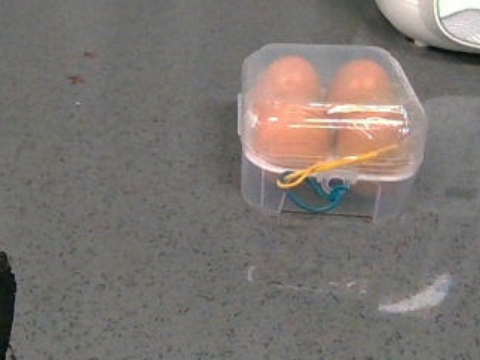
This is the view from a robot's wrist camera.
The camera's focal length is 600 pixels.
### Does reaching the egg at (292, 133) mean moving the hand left or right?
A. left
B. right
B

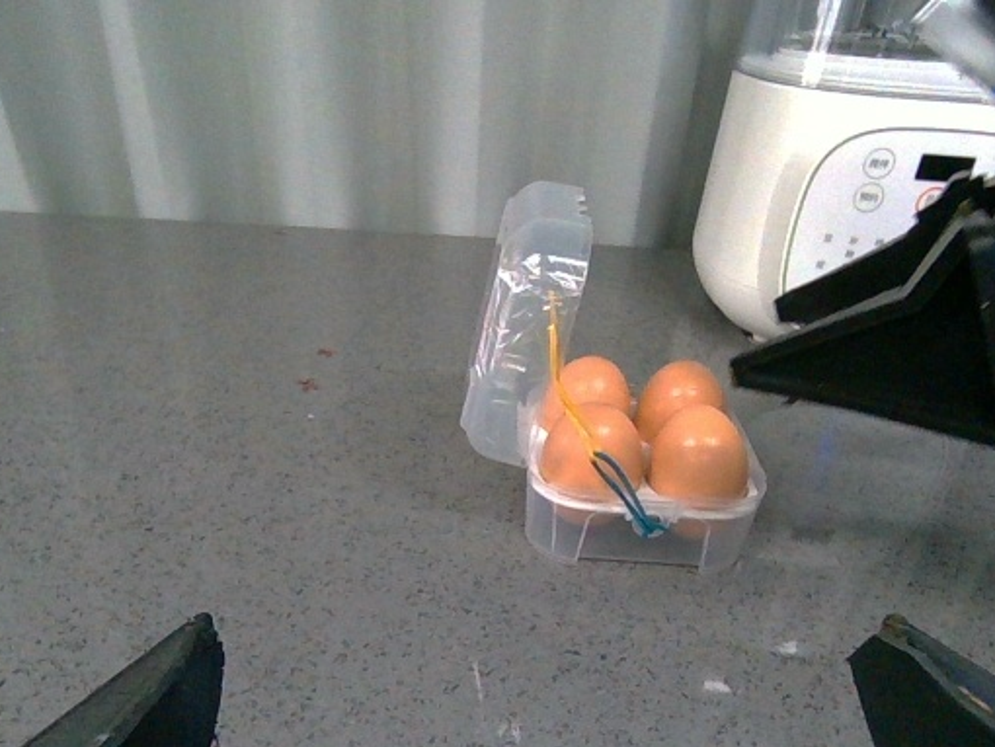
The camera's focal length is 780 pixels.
### Does reaching the egg at (679, 385) mean moving the hand left or right?
A. left
B. right
B

